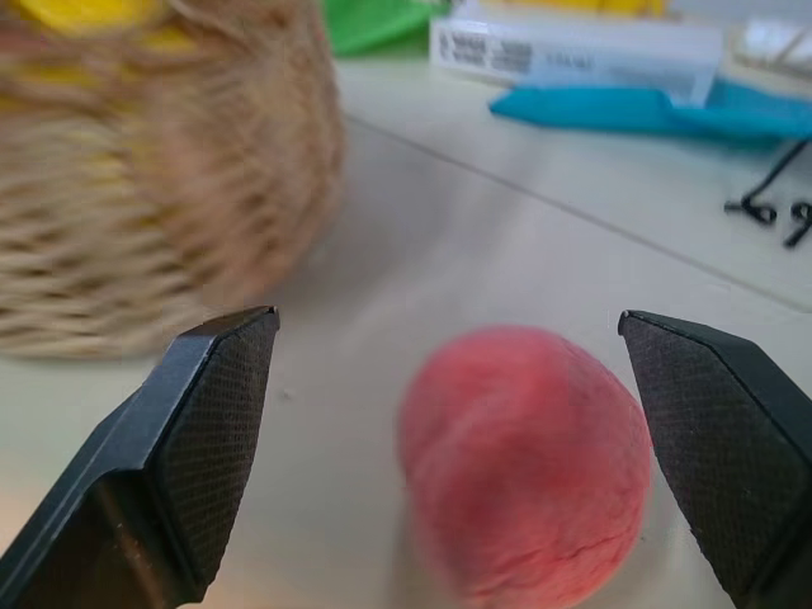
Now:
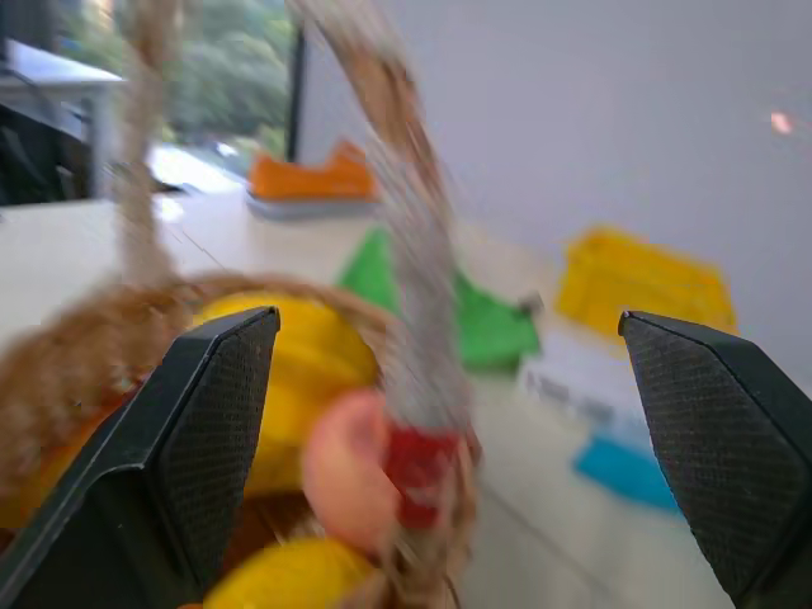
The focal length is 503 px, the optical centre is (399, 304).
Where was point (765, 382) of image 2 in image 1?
on the gripper
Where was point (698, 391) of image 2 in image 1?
on the gripper
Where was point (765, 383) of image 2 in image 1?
on the gripper
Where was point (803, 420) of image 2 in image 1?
on the gripper
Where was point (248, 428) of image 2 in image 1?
on the gripper
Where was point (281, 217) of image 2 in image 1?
out of view
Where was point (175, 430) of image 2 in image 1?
on the gripper
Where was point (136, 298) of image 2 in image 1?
out of view
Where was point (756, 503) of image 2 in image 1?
on the gripper
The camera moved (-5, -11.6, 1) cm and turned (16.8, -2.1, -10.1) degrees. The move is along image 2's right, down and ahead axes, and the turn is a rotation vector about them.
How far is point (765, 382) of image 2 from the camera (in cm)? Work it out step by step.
Match in image 1: it moves with the camera, so can't triangulate
Depth by eye ≈ 6.7 cm
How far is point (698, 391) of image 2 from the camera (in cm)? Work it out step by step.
Match in image 1: it moves with the camera, so can't triangulate
Depth by eye ≈ 7.5 cm
